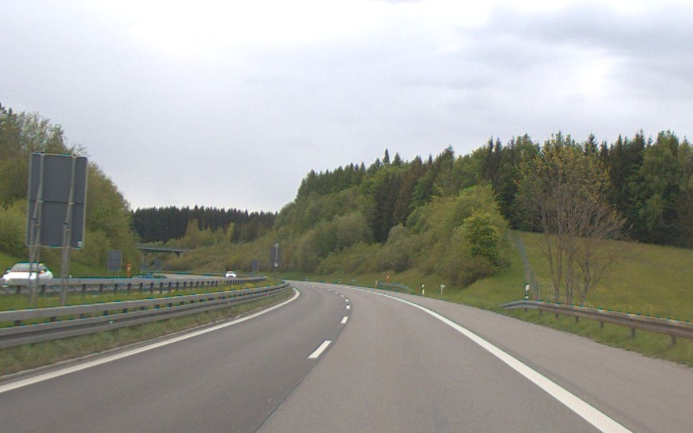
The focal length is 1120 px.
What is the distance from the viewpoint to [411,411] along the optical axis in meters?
13.2

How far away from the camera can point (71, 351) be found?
827 inches

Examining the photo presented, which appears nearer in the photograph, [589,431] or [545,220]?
[589,431]

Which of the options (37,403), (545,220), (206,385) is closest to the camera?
(37,403)

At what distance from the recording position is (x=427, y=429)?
11.4 metres

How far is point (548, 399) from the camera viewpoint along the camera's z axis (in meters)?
14.3

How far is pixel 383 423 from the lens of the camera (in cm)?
1198

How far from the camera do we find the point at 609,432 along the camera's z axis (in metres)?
11.1

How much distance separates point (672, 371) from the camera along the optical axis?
18808 mm

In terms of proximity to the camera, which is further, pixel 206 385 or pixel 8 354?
pixel 8 354

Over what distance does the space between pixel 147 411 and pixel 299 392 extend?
8.61ft

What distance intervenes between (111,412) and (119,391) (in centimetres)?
244

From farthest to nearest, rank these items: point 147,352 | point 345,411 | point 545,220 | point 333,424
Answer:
point 545,220, point 147,352, point 345,411, point 333,424

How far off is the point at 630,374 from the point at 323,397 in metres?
6.02

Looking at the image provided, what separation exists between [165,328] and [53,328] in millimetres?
9344

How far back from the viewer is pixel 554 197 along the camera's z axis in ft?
196

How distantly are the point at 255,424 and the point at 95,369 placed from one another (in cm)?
824

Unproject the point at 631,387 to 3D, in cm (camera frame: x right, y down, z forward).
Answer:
(413, 236, 1592)

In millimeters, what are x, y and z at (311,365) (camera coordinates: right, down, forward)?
(-615, 2522, 19893)

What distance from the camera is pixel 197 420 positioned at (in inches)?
482

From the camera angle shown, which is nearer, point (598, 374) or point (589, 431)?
point (589, 431)

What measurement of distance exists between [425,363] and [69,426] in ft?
31.9

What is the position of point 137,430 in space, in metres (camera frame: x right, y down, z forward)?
(-2.11, 2.07, 11.47)
